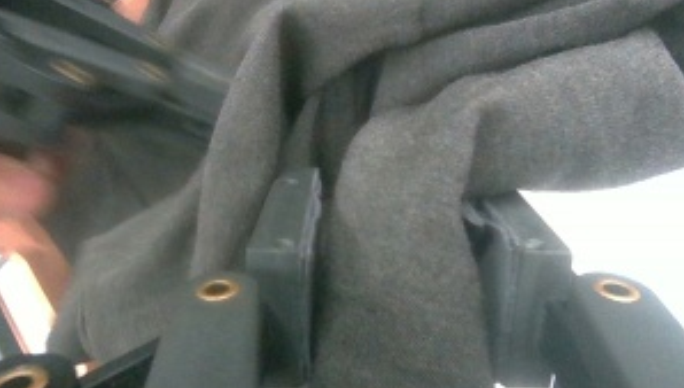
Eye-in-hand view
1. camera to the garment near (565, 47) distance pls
roughly 3.6 in
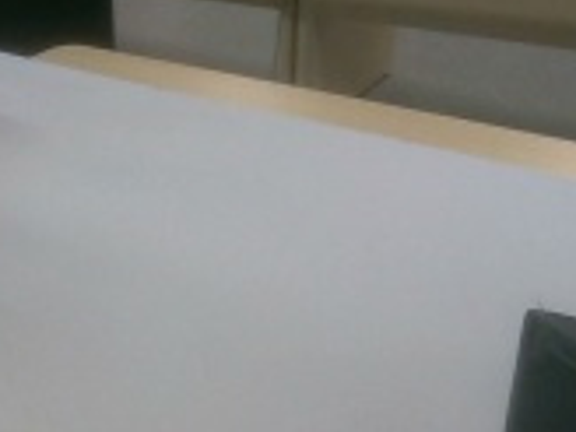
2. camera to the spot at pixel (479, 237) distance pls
roughly 17.1 in
